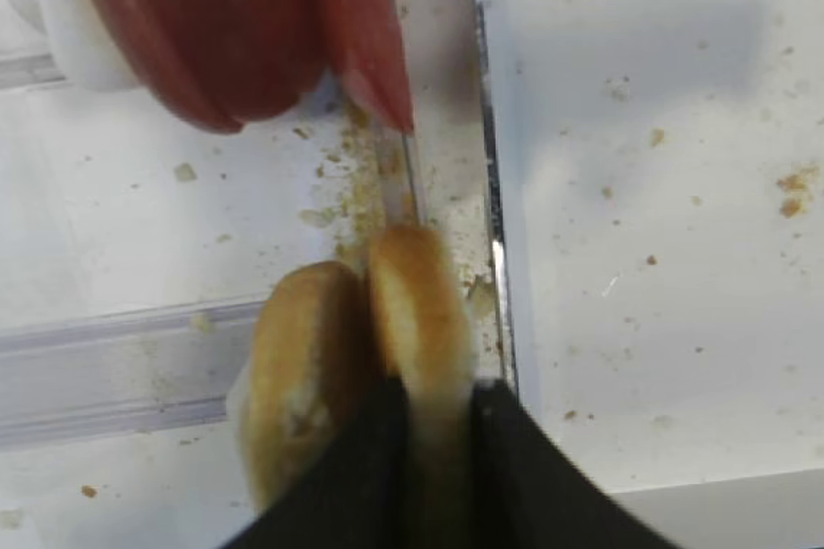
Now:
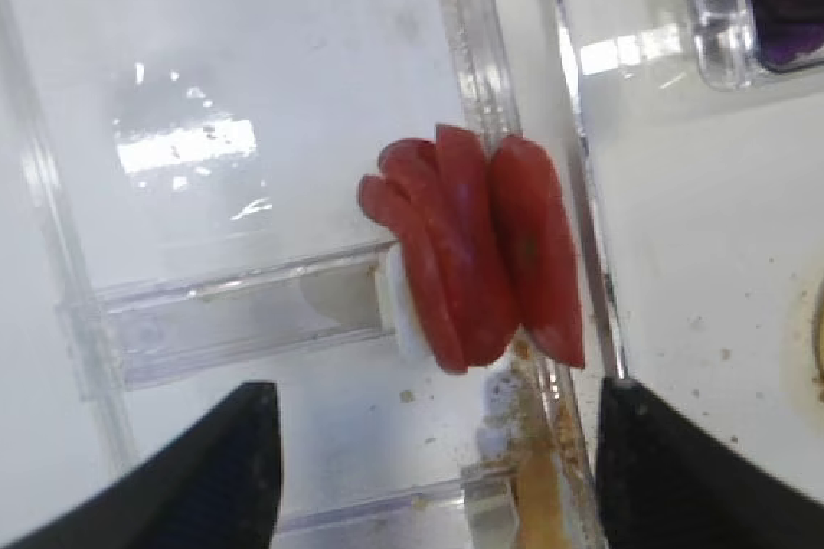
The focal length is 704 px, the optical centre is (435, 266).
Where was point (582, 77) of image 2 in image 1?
out of view
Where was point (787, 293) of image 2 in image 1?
[763, 47]
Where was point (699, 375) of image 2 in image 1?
[615, 167]
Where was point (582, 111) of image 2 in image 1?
out of view
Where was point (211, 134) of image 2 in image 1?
out of view
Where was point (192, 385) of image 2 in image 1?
out of view
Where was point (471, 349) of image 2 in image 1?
[216, 79]
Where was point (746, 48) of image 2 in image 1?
out of view
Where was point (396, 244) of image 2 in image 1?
out of view
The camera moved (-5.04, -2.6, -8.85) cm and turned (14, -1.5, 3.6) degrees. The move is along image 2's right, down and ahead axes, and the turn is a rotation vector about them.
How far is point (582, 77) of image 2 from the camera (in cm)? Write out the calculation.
Match in image 1: out of view, so can't triangulate
Estimated depth ≈ 26.3 cm
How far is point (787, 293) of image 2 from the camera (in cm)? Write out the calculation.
Match in image 1: (763, 47)
Lens distortion: small
With the camera's turn undone = (763, 47) rotated by (-14, 1.5, -3.6) degrees = (761, 204)
Parallax in y = 204 - 293 = -89 px
Pixels from centre = 204 - 266 = -62 px
Depth = (focal length × move down - pixels from centre × move ahead) / parallax = (704 × (-2.6) - (-62) × (-8.85)) / (-89) = (-1830.4 - 548.7) / (-89) = -2379.1 / (-89) = 26.7 cm
